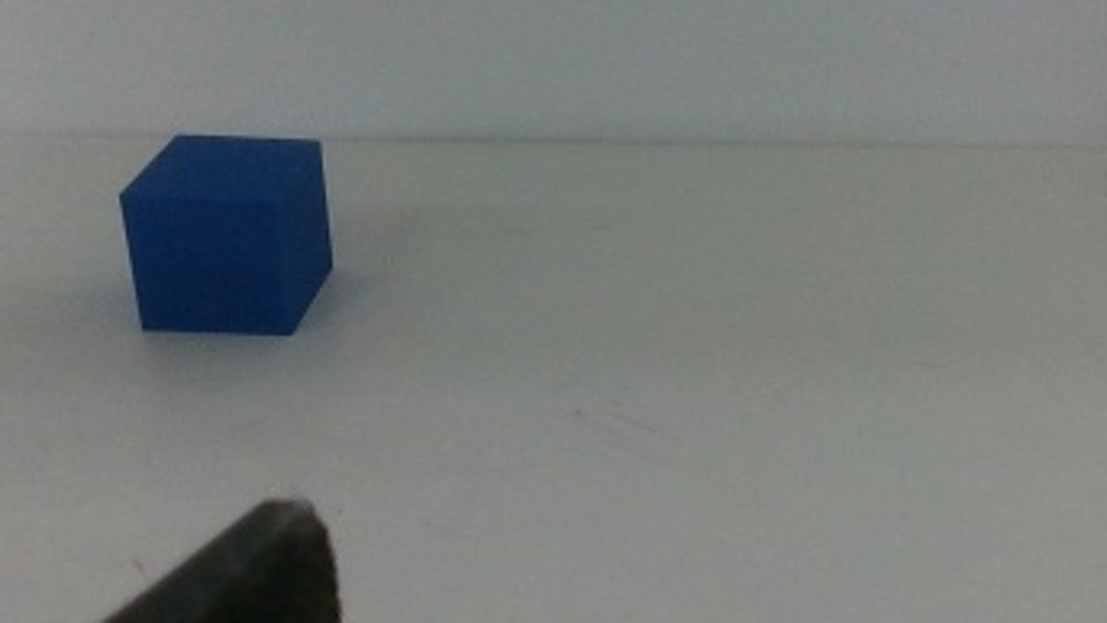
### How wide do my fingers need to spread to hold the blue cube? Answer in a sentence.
The real-world width of the blue cube is close to 68 mm.

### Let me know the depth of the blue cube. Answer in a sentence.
The photo places the blue cube at a depth of 474 mm.

